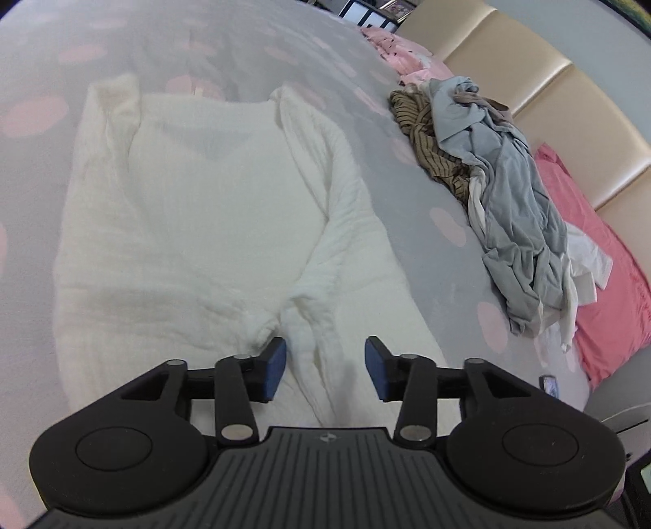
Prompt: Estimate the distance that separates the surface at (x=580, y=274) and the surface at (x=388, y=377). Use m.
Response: 0.456 m.

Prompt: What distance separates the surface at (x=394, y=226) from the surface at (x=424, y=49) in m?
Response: 1.225 m.

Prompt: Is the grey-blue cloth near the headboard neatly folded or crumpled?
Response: Crumpled in a heap

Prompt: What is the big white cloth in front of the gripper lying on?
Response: The white cloth is lying on the bed, on top of the spotted grey sheet.

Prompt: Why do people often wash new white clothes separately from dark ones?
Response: To stop dye staining them

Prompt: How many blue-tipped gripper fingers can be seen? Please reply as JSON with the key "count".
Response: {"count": 2}

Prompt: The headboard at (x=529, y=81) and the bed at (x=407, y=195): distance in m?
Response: 0.966 m.

